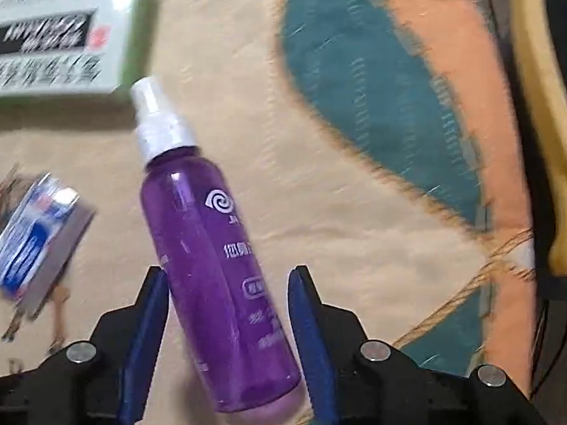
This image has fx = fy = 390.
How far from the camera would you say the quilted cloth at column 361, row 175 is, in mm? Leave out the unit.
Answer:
143
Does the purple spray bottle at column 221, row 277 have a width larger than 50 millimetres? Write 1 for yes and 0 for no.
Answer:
0
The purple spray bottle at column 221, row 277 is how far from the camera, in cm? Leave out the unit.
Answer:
10.6
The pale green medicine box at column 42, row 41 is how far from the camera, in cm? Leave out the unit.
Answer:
15.8
